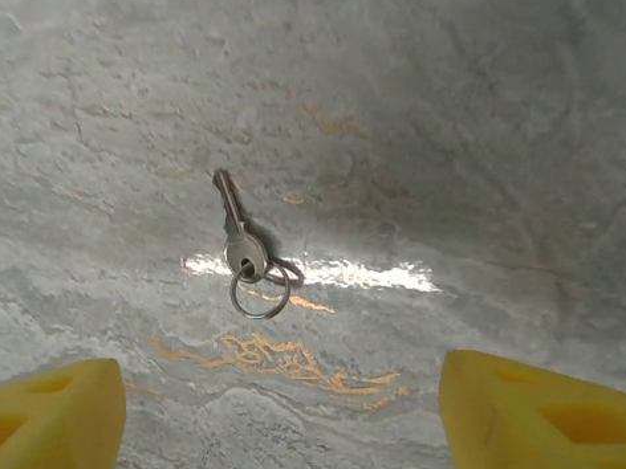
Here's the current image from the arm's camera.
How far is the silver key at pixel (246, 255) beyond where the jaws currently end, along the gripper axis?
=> 1.8 in forward.
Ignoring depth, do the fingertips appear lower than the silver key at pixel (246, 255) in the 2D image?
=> Yes.
